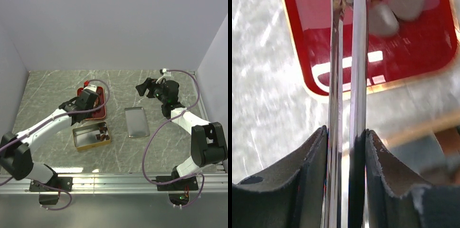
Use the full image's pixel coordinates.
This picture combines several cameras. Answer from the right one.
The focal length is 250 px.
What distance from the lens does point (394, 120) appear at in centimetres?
27.9

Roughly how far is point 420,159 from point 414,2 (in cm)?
16.3

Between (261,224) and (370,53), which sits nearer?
(261,224)

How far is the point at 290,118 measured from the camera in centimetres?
30.5

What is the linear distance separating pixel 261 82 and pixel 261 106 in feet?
0.097

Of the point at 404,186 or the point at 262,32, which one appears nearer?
the point at 404,186

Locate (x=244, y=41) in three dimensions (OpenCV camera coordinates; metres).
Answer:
(-0.121, -0.087, 0.304)

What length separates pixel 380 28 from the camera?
0.246 metres

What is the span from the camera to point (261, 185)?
6.9 cm

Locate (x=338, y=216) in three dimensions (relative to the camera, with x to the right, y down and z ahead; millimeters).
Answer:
(-4, 55, 138)

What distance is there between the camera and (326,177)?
0.439 feet

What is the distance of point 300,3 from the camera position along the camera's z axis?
0.281 m

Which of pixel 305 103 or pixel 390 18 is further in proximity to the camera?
pixel 305 103

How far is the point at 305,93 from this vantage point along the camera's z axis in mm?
297

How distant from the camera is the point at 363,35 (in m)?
0.153

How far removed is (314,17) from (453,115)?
184mm

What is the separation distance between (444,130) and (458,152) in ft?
0.083

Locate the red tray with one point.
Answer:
(307, 18)
